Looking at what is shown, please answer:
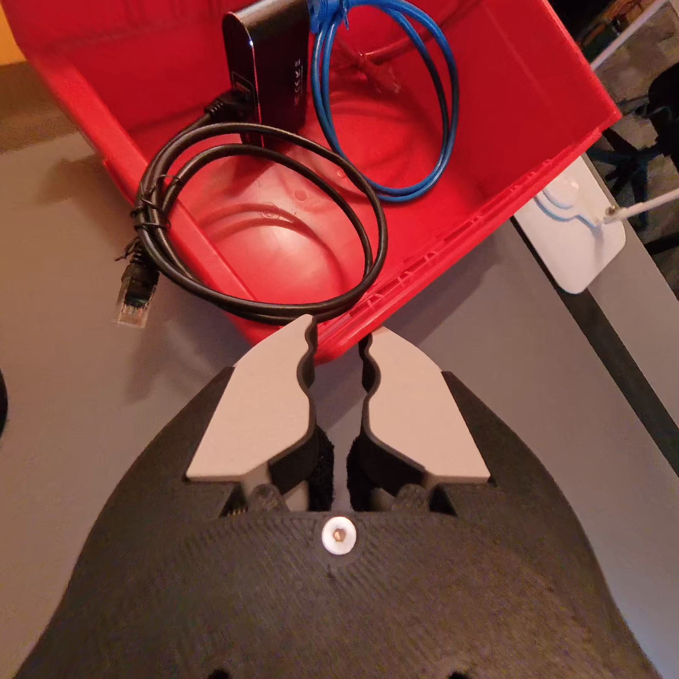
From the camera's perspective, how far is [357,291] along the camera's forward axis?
14.5 cm

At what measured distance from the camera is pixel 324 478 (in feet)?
0.641

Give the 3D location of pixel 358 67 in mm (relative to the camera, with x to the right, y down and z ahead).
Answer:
(16, -237, 249)

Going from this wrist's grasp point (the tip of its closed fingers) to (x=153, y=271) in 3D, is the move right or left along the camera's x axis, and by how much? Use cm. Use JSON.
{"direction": "left", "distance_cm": 8.8}

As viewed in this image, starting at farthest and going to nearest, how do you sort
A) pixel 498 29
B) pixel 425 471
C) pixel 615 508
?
pixel 615 508, pixel 498 29, pixel 425 471

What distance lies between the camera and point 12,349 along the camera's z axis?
15.5cm

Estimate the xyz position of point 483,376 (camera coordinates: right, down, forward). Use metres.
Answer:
(0.129, 0.033, 0.256)

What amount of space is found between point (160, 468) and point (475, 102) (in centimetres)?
33.1

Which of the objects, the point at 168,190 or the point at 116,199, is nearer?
the point at 168,190

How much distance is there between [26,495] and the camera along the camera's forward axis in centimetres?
14.7

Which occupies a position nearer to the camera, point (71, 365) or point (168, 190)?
point (168, 190)

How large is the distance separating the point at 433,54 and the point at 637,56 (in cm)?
329.6

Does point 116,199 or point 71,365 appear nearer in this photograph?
point 71,365

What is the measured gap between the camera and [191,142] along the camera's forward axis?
14.1 centimetres

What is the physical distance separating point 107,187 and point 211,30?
0.116 meters

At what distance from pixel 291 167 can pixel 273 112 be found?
4.3cm

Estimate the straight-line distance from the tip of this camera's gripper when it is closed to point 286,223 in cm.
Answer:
10.8

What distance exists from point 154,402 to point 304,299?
0.374ft

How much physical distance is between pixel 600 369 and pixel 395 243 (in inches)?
10.67

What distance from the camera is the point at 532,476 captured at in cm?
6.4

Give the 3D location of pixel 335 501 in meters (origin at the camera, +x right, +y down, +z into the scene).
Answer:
(-0.003, 0.111, 0.196)

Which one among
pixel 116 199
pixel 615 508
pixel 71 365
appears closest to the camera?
pixel 71 365

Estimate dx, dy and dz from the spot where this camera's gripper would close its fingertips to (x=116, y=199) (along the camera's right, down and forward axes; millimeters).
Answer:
(-144, -82, 40)

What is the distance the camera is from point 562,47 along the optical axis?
0.637ft

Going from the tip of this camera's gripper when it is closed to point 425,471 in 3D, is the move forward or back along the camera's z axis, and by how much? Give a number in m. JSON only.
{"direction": "back", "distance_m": 0.080}

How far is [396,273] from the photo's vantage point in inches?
5.96

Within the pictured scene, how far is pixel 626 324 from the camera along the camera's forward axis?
0.336 meters
